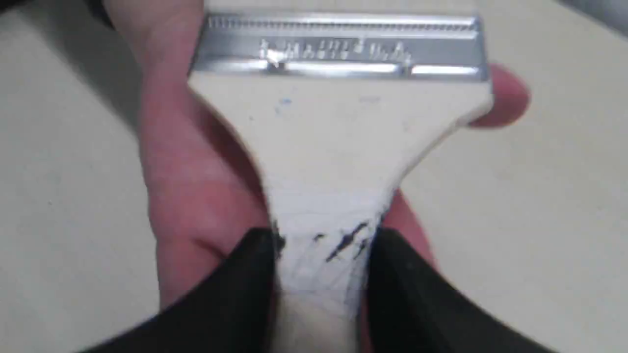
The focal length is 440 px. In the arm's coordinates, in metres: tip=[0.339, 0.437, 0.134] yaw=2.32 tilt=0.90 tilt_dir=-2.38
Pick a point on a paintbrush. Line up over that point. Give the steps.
Paintbrush: pixel (338, 133)
Spot straight below the gripper: (322, 262)
Offset right in the image: about 0.003 m
Offset up in the image: about 0.021 m
Image right, in the arm's axes = (cos(yaw), sin(yaw)) = (cos(2.32), sin(2.32)) = (-0.681, 0.732)
Image up, in the arm's axes = (-sin(yaw), cos(yaw)) = (-0.732, -0.681)
Move = offset right * image right + offset up * image up = 0.003 * (-0.681, 0.732) + 0.021 * (-0.732, -0.681) = (-0.017, -0.012) m
Goal = tip + move = (0.339, 0.437) + (-0.017, -0.012) = (0.322, 0.425) m
Length of the move = sqrt((-0.017)^2 + (-0.012)^2) = 0.021 m
Lined up before the move (within 0.02 m)? 0.021 >= 0.02, so no
